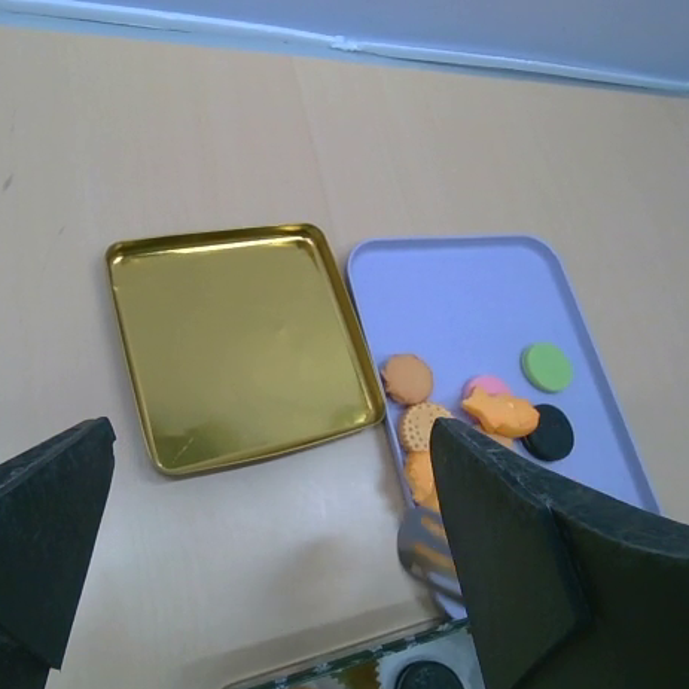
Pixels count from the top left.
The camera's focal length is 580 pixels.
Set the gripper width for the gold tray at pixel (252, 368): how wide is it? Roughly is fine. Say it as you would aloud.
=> eighteen centimetres
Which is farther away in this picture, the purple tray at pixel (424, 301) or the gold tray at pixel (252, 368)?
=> the purple tray
